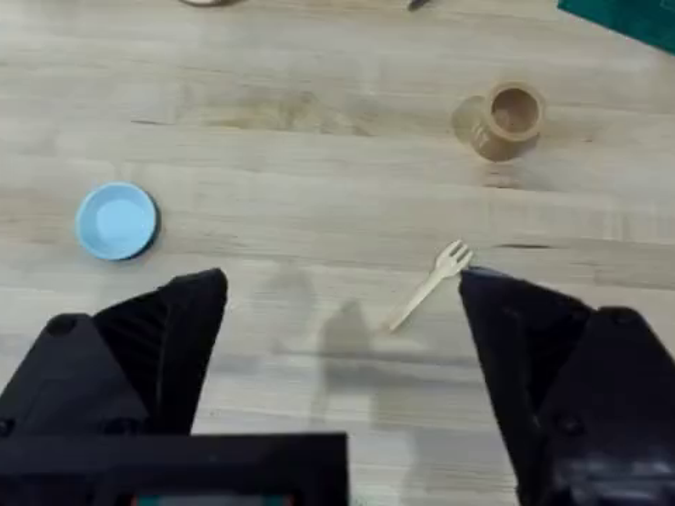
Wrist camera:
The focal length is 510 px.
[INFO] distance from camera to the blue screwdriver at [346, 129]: can't see any blue screwdriver
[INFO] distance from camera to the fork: 0.502 m
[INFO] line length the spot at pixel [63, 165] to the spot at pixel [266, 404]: 0.323 m
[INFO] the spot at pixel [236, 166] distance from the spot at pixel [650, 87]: 0.436 m
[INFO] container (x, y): [501, 120]
